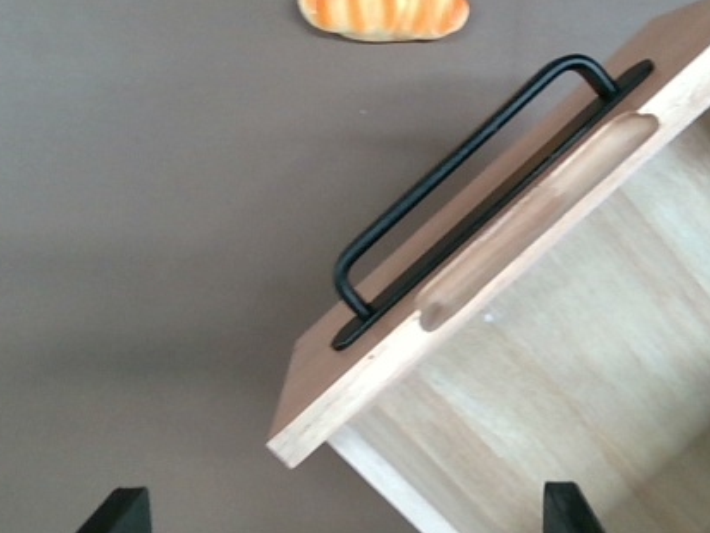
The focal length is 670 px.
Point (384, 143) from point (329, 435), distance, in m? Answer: 0.339
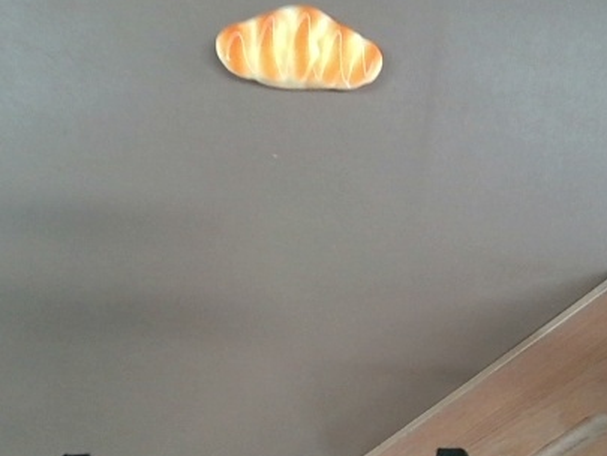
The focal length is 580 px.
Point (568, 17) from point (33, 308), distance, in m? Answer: 0.534
